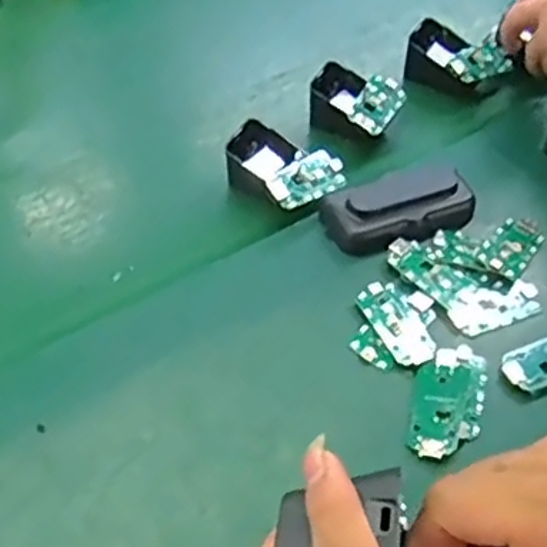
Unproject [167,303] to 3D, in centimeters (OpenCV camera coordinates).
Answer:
(-7.2, 2.1, 54.8)

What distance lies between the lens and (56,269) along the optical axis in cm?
54.6

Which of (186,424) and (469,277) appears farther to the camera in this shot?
(469,277)

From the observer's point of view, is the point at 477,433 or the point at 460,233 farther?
the point at 460,233

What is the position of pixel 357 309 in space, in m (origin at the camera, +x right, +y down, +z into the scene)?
(0.056, 0.024, 0.528)

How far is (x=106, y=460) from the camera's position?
0.447 meters

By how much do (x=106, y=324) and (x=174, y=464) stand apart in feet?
0.417

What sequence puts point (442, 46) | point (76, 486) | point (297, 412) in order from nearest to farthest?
point (76, 486)
point (297, 412)
point (442, 46)

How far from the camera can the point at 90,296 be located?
54.4 cm

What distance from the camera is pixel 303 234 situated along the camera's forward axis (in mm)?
579

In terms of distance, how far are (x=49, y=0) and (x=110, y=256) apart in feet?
1.308

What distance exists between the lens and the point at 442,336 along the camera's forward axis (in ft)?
1.690

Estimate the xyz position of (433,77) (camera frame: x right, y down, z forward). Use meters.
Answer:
(0.136, -0.166, 0.694)

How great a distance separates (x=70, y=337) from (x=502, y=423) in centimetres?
28.2

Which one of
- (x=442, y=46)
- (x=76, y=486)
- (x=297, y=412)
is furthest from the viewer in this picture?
(x=442, y=46)

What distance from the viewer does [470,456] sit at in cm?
47.3

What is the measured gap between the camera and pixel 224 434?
47.0 centimetres

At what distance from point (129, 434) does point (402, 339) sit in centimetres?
18.2

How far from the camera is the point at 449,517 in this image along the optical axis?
9.65 inches

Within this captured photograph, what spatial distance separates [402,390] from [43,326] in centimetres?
23.9

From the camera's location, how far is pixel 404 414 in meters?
0.482

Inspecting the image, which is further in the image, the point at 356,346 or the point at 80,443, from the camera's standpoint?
the point at 356,346

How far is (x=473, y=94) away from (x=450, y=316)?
25.5cm
